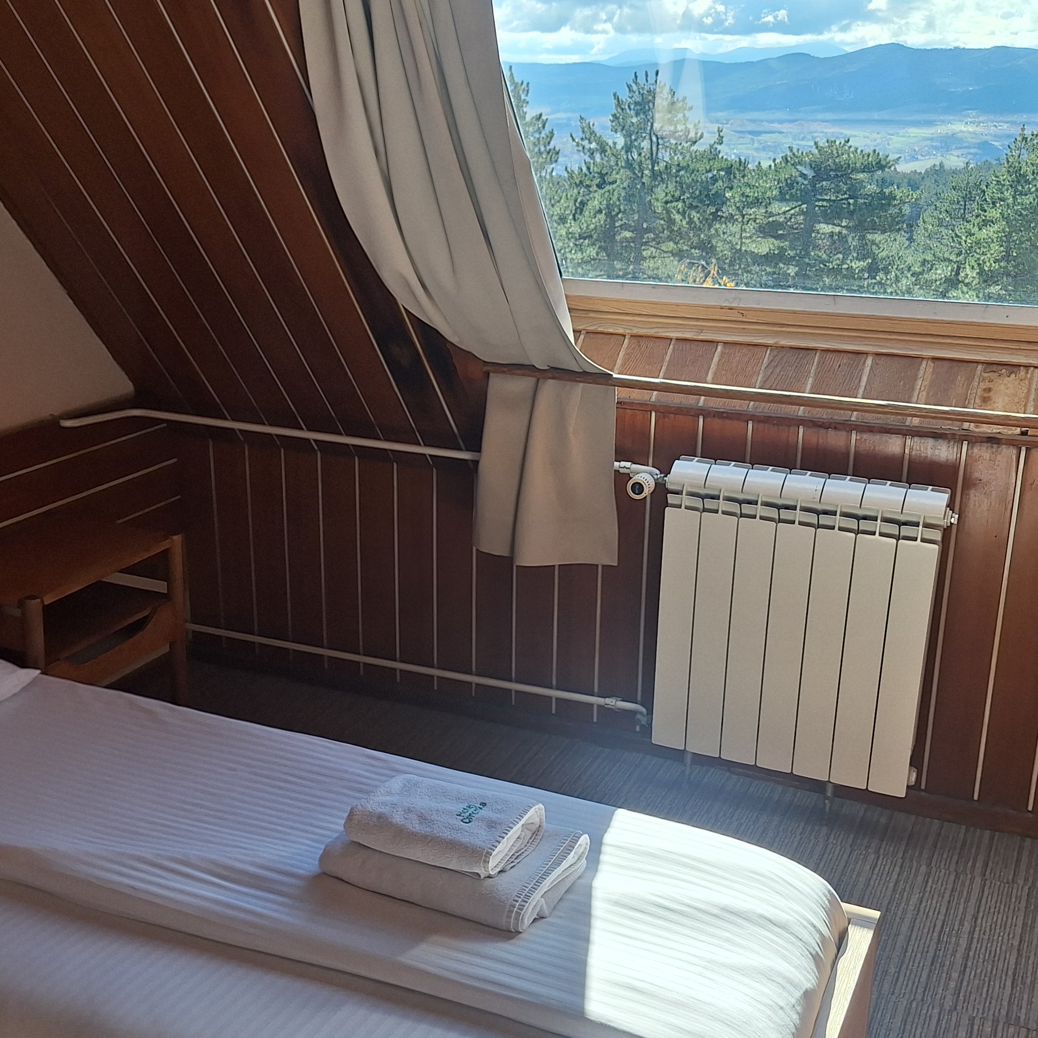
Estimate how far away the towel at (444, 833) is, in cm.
186.9
